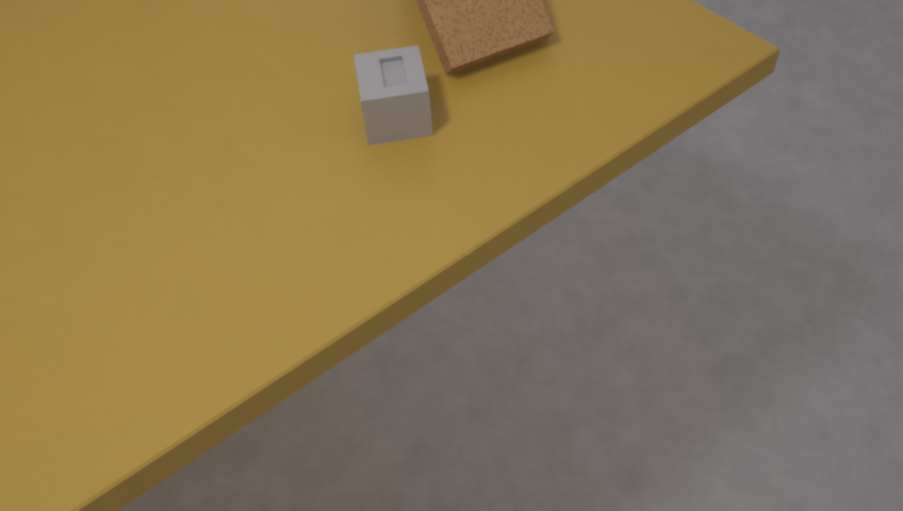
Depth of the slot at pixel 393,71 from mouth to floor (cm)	0.5
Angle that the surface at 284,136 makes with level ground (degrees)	0
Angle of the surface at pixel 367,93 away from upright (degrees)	90
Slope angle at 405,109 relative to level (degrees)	90
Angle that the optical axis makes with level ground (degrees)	50
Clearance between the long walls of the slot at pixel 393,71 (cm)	2.0
